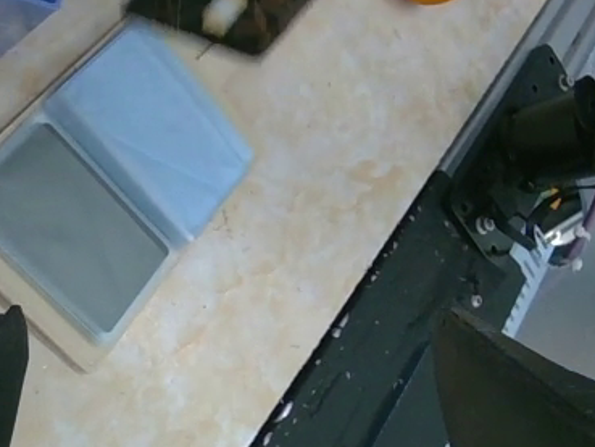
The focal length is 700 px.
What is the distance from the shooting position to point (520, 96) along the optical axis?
557mm

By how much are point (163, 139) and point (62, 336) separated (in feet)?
0.355

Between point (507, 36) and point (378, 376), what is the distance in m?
0.305

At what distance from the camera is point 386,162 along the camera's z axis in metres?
0.462

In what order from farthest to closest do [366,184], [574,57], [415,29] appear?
[574,57] → [415,29] → [366,184]

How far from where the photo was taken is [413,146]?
18.99 inches

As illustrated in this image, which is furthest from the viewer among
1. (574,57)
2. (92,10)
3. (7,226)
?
(574,57)

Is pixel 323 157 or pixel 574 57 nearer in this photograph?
pixel 323 157

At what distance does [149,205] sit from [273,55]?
0.130m

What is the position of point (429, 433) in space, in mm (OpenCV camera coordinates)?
(82, 133, 447)

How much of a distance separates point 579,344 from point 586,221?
10.1 cm

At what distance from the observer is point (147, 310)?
1.104ft

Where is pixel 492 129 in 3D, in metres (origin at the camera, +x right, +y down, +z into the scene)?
(0.140, -0.068, 0.526)

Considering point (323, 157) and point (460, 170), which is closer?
point (323, 157)

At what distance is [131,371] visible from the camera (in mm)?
326

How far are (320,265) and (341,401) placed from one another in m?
0.080

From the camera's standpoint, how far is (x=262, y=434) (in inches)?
14.67

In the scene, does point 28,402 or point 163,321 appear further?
point 163,321

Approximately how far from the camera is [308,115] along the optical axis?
42.3 centimetres

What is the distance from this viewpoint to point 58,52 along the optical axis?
1.059 ft

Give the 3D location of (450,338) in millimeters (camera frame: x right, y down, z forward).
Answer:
(29, 22, 139)

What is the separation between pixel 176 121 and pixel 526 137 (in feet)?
0.901

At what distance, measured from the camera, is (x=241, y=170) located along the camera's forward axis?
1.227ft
